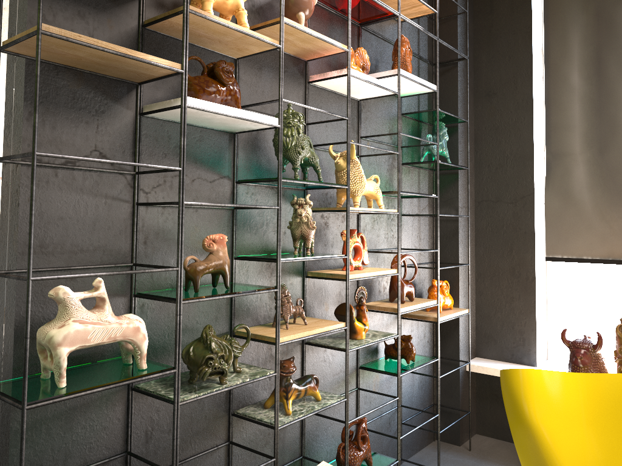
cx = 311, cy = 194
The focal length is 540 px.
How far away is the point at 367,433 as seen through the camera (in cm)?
281

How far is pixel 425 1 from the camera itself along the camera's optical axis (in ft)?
12.9

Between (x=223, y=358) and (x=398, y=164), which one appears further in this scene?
(x=398, y=164)

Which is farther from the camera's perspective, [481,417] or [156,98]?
[481,417]

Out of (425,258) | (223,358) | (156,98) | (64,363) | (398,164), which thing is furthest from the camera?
(425,258)

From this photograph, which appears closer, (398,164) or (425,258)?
(398,164)

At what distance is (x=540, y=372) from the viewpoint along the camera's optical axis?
95.9 inches

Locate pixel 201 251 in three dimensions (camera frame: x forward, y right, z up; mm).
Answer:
(2229, -452, -238)

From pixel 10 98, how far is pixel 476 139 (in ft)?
10.7

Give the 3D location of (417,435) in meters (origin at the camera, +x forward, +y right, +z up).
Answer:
(3.65, 0.72, -1.65)

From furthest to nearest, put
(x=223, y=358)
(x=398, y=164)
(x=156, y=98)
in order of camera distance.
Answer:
(x=398, y=164) > (x=156, y=98) > (x=223, y=358)

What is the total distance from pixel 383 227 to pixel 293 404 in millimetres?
1320

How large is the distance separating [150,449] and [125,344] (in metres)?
0.50

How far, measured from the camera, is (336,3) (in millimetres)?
2930

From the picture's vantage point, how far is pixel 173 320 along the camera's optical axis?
2108 millimetres

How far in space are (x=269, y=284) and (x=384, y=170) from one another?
48.6 inches

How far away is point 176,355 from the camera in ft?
5.86

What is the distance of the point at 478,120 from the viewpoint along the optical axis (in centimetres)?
410

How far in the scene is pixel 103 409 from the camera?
187 centimetres

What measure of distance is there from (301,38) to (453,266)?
6.15 feet

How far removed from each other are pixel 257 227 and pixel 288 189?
11.2 inches

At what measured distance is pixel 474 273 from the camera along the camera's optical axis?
4.03 metres

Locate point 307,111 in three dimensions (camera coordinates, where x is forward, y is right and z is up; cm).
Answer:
(279, -2, 43)
